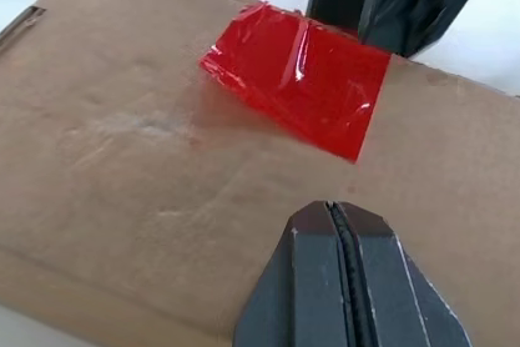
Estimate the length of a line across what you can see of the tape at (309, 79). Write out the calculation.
Actual size ~ 4.6 cm
Endpoints: (218, 37), (373, 110)
Apparent size = sqrt((373 - 218)**2 + (110 - 37)**2) = 171 px
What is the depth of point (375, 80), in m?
0.135
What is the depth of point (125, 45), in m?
0.128
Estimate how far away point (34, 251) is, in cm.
8.9
